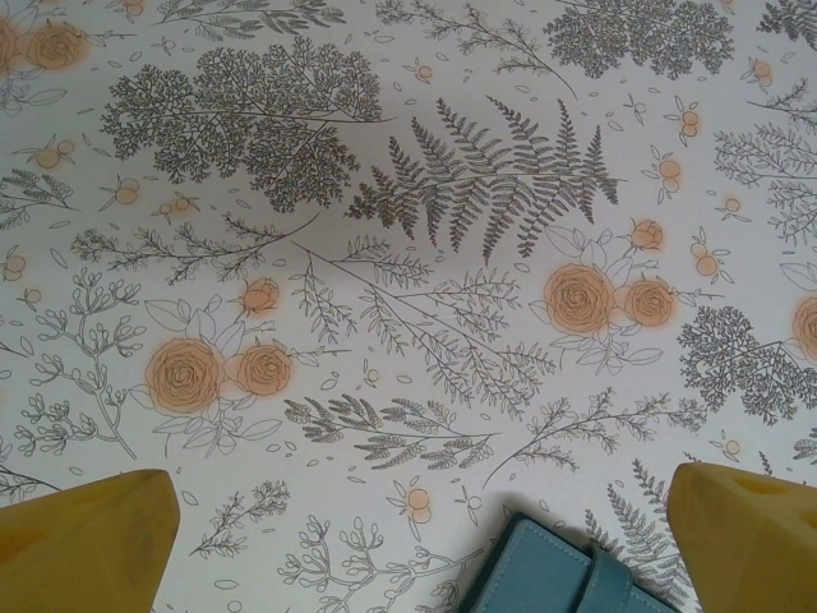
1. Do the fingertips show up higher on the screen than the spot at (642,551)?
Yes
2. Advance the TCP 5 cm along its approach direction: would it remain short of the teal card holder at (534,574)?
Yes
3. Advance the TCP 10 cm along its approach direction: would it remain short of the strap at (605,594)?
No
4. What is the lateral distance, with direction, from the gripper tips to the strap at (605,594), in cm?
8.9 cm to the right
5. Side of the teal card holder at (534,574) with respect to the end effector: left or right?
Right
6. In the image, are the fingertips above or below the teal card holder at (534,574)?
Above
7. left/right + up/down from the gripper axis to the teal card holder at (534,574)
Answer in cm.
5.6 cm to the right / 14.5 cm down
